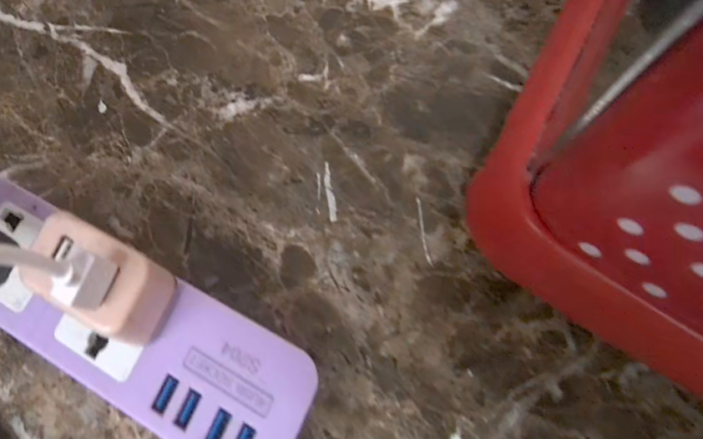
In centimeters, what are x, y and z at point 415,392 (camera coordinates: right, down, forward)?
(2.1, 6.2, 23.8)

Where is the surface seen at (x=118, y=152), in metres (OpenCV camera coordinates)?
(-0.112, -0.030, 0.251)

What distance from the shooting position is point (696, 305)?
0.21m

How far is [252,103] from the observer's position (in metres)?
0.27

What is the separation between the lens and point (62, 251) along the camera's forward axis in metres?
0.16

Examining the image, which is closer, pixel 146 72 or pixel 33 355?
pixel 33 355

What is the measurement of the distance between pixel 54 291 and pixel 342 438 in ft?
0.41

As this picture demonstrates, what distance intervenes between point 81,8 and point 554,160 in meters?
0.23

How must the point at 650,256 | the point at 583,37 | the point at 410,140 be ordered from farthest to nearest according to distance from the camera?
the point at 410,140, the point at 583,37, the point at 650,256

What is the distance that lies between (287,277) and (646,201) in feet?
0.41

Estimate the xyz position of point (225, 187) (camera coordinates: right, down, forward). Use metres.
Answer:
(-0.059, -0.014, 0.253)

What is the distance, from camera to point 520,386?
24.4cm

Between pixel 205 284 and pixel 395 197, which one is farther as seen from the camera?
pixel 395 197

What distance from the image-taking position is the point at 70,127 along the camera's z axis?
252 mm

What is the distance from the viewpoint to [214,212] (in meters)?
0.25

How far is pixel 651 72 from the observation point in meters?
0.16

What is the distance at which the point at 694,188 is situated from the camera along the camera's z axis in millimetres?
166

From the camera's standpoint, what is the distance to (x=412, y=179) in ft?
0.87

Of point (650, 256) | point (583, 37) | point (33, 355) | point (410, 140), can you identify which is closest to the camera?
point (650, 256)

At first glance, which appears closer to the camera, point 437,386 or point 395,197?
point 437,386

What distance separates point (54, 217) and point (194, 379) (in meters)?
0.07

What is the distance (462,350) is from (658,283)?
7.0 cm

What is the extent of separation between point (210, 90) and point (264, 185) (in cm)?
5.4
